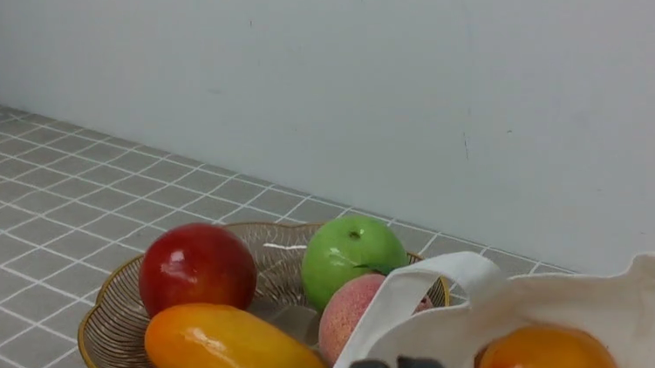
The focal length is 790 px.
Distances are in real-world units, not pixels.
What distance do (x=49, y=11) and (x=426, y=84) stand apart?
1.513ft

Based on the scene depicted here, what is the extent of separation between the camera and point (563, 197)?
0.63m

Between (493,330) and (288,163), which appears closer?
(493,330)

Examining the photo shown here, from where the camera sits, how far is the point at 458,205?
2.263ft

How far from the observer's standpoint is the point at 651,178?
58.6 centimetres

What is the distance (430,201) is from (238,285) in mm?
246

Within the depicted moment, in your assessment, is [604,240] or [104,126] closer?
[604,240]

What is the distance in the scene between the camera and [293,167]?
30.62 inches

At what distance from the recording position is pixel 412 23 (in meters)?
0.65

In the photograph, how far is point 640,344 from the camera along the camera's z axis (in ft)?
1.46

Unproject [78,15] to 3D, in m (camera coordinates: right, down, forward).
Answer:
(-0.266, -0.180, 0.864)

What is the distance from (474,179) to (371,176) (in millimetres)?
102

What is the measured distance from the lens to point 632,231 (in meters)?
0.61

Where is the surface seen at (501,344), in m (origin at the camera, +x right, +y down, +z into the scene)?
(0.099, 0.092, 0.445)

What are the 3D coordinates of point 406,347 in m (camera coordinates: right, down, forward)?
(0.042, 0.088, 0.420)

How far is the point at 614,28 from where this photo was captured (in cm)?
56.0

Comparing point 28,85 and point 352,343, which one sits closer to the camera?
point 352,343

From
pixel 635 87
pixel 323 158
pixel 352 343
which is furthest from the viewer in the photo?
pixel 323 158

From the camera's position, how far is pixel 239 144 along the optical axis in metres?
0.81

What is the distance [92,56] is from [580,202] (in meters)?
0.54

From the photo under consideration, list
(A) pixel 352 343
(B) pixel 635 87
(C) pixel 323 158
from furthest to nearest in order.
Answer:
1. (C) pixel 323 158
2. (B) pixel 635 87
3. (A) pixel 352 343

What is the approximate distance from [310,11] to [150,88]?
0.764 feet

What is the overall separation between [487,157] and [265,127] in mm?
232
